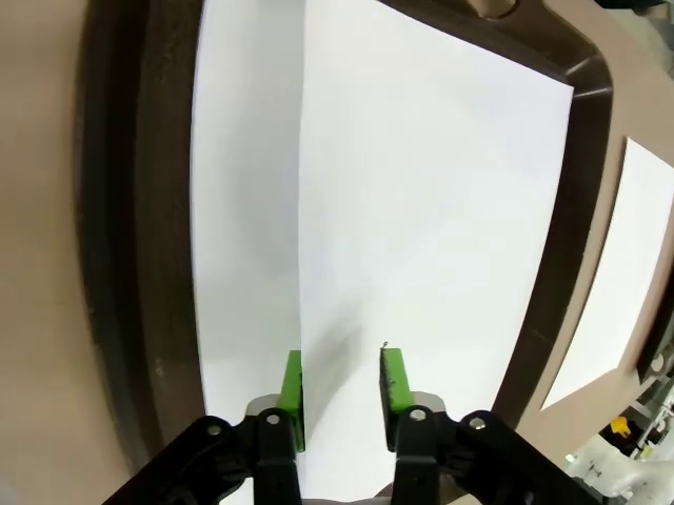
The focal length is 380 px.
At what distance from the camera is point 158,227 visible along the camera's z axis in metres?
0.14

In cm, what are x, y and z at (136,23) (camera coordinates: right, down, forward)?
(-7.4, -8.6, 10.8)

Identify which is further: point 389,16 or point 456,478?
point 389,16

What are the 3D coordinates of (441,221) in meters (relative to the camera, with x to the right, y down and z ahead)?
(0.056, -0.018, 0.196)

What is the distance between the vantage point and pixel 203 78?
12.7cm

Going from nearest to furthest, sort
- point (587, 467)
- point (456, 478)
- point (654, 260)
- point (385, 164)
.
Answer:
point (456, 478) → point (385, 164) → point (654, 260) → point (587, 467)

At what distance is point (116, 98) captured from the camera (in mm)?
116

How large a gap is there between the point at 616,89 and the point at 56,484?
501mm

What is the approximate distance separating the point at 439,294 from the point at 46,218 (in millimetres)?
202

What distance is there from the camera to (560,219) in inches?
9.09

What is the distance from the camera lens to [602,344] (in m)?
0.38

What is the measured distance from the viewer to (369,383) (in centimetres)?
21.6

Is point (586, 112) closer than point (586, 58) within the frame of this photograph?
No

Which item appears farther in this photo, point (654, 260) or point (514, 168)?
point (654, 260)

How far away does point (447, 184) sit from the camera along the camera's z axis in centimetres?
18.9

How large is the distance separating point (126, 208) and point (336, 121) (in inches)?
3.66

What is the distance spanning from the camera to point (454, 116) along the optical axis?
0.18 m

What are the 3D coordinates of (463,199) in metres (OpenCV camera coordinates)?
(0.069, -0.030, 0.197)

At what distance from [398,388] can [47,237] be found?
147mm

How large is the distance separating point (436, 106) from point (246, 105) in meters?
0.09

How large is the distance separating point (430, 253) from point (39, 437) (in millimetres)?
241

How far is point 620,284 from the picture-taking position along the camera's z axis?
0.34m

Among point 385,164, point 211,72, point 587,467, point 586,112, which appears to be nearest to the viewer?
point 211,72
